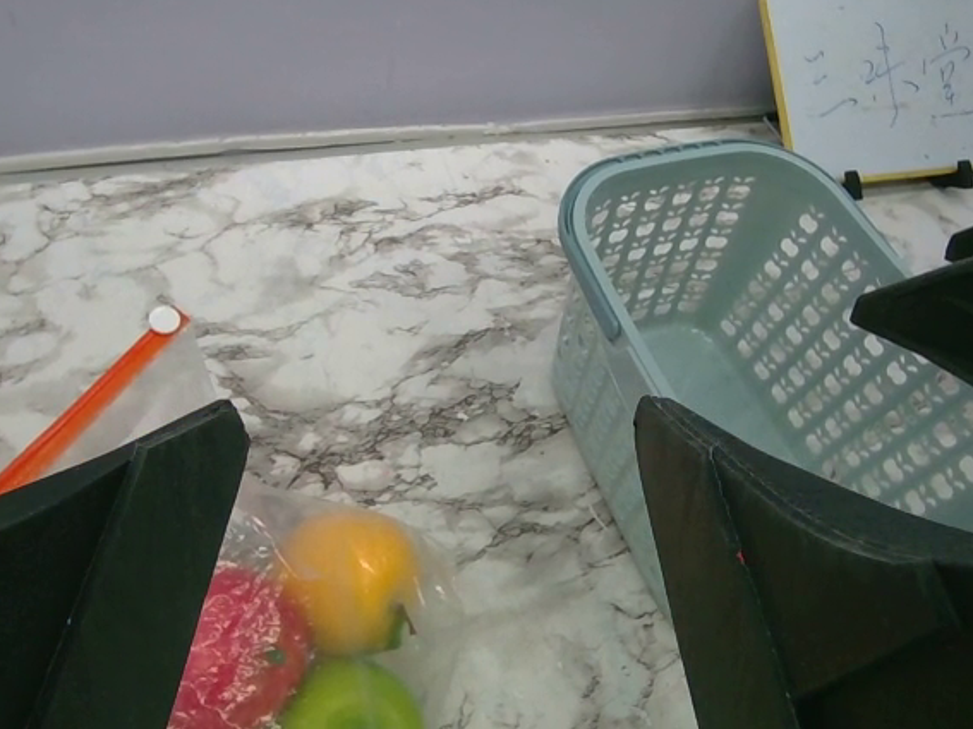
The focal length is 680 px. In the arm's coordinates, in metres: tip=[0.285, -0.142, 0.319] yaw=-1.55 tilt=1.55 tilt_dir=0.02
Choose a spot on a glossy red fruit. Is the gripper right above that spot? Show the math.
Glossy red fruit: at (249, 656)
Where the gripper would land: (408, 671)
Error right in the image ≈ -0.072 m
Error up in the image ≈ -0.007 m (as if seen from straight overhead; perspective puts the point's pixel above the landing spot)
Image right, in the arm's axes = (cos(yaw), sin(yaw)) = (cos(-1.55), sin(-1.55)) = (0.021, -1.000)
Image up, in the arm's axes = (-sin(yaw), cos(yaw)) = (1.000, 0.021)
Move = error right * image right + error up * image up = -0.072 * (0.021, -1.000) + (-0.007) * (1.000, 0.021) = (-0.009, 0.072) m
Goal = tip + move = (0.285, -0.142) + (-0.009, 0.072) = (0.276, -0.070) m
Length of the move = sqrt((-0.009)^2 + 0.072^2) = 0.073 m
Lined up (within 0.02 m)? 0.073 >= 0.02, so no
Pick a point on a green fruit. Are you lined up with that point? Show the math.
Green fruit: at (349, 697)
Where the gripper would land: (408, 671)
Error right in the image ≈ -0.028 m
Error up in the image ≈ -0.016 m
Image right, in the arm's axes = (cos(yaw), sin(yaw)) = (cos(-1.55), sin(-1.55)) = (0.021, -1.000)
Image up, in the arm's axes = (-sin(yaw), cos(yaw)) = (1.000, 0.021)
Move = error right * image right + error up * image up = -0.028 * (0.021, -1.000) + (-0.016) * (1.000, 0.021) = (-0.017, 0.028) m
Goal = tip + move = (0.285, -0.142) + (-0.017, 0.028) = (0.268, -0.114) m
Length of the move = sqrt((-0.017)^2 + 0.028^2) = 0.033 m
Lined up (within 0.02 m)? 0.033 >= 0.02, so no
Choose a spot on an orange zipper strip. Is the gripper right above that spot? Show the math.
Orange zipper strip: at (150, 345)
Where the gripper would land: (408, 671)
Error right in the image ≈ -0.143 m
Error up in the image ≈ 0.131 m
Image right, in the arm's axes = (cos(yaw), sin(yaw)) = (cos(-1.55), sin(-1.55)) = (0.021, -1.000)
Image up, in the arm's axes = (-sin(yaw), cos(yaw)) = (1.000, 0.021)
Move = error right * image right + error up * image up = -0.143 * (0.021, -1.000) + 0.131 * (1.000, 0.021) = (0.128, 0.146) m
Goal = tip + move = (0.285, -0.142) + (0.128, 0.146) = (0.413, 0.004) m
Length of the move = sqrt(0.128^2 + 0.146^2) = 0.194 m
Lined up (within 0.02 m)? 0.194 >= 0.02, so no
